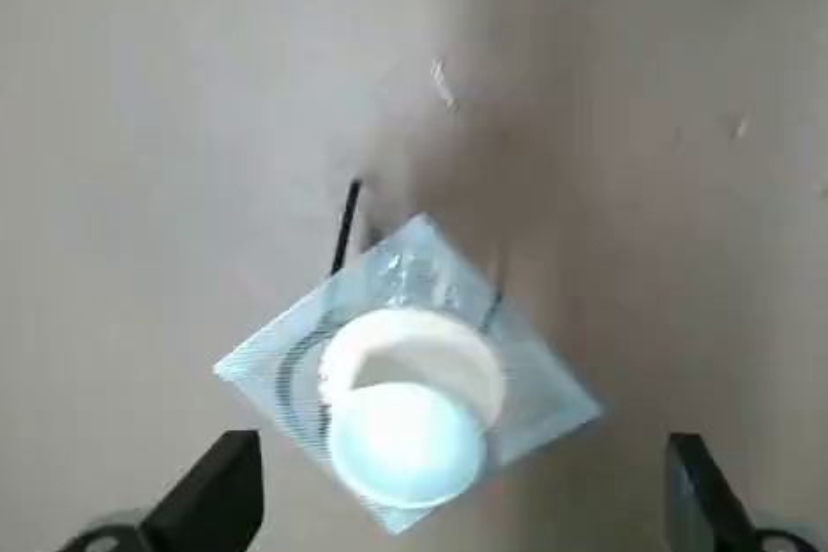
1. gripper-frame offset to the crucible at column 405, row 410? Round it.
Left 4cm, down 5cm, forward 13cm.
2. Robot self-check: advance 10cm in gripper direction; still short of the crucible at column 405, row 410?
Yes.
